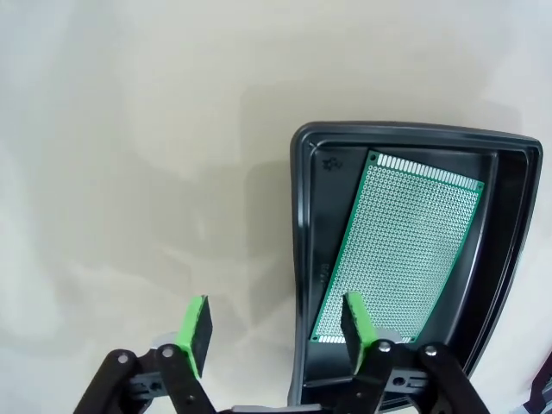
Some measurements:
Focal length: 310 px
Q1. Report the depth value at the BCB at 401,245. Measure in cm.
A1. 16.4 centimetres

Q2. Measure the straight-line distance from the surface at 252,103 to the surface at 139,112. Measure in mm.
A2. 54 millimetres

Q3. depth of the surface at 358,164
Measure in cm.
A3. 14.7 centimetres

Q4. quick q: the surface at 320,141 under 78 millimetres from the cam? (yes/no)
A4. no

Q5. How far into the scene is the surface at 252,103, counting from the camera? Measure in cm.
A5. 13.5 centimetres

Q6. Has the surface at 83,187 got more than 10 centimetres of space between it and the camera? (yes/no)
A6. yes

